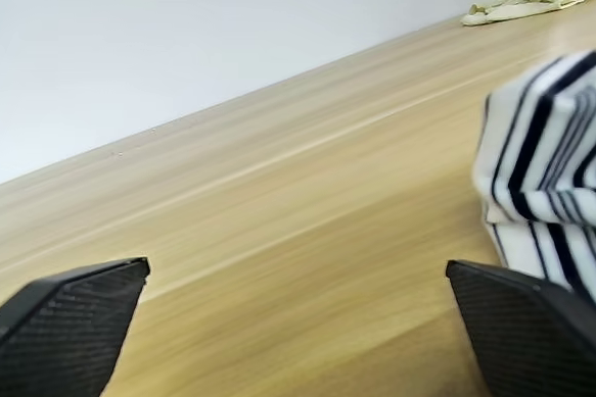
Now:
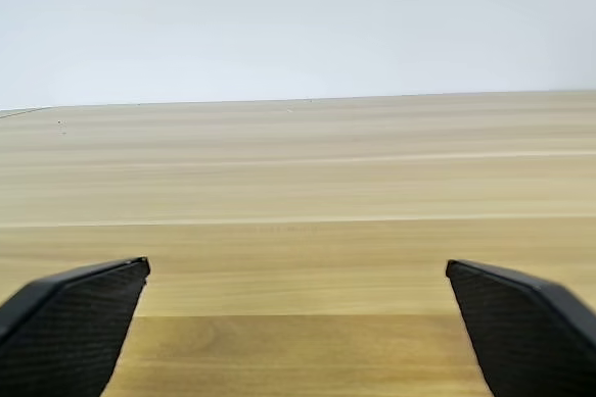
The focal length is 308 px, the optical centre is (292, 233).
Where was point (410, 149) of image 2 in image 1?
[220, 170]
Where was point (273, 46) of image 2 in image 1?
[80, 91]
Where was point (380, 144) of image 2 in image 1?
[195, 173]
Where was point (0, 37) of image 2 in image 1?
out of view
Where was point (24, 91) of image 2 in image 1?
out of view
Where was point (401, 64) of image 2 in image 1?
[224, 68]
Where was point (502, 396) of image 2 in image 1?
on the gripper
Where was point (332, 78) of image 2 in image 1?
[161, 102]
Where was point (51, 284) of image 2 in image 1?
on the gripper
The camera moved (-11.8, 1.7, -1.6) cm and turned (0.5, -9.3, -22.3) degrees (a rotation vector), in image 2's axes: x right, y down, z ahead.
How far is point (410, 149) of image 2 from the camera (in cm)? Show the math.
Match in image 1: (220, 170)
Lens distortion: small
Corrected for the turn = (220, 170) rotated by (-0.5, 9.3, 22.3) degrees = (298, 161)
Shift in x = 298 − 410 = -112 px
Pixels from centre = 298 − 292 = 6 px
Depth = (focal length × move right − pixels from centre × move ahead) ÷ shift = (308 × (-11.8) − 6 × (-1.6)) ÷ (-112) = (-3634.4 − (-9.6)) ÷ (-112) = -3624.8 ÷ (-112) = 32.4 cm
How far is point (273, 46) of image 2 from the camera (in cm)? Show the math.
Match in image 1: (80, 91)
Lens distortion: small
Corrected for the turn = (80, 91) rotated by (-0.5, 9.3, 22.3) degrees = (208, 50)
Shift in x = 208 − 273 = -65 px
Pixels from centre = 208 − 292 = -84 px
Depth = (focal length × move right − pixels from centre × move ahead) ÷ shift = (308 × (-11.8) − (-84) × (-1.6)) ÷ (-65) = (-3634.4 − 134.4) ÷ (-65) = -3768.8 ÷ (-65) = 58.0 cm
